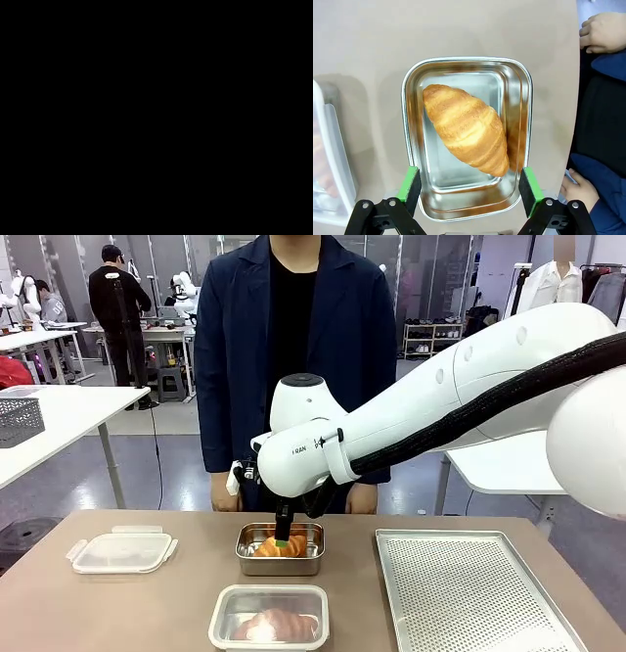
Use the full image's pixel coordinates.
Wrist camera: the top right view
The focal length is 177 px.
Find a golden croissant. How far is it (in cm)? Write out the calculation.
Pixel: (467, 129)
Endpoints: (450, 152), (485, 102)
Apparent size = √((485 − 450)² + (152 − 102)²) = 61 px
Physical size ≈ 6.5 cm
Depth = focal length × physical size / apparent size = 177 × 6.5 / 61 = 18.9 cm
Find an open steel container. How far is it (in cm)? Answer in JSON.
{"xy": [411, 147], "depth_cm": 16.5}
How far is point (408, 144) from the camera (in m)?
0.161
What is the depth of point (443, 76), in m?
0.203
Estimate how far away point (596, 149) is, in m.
0.295
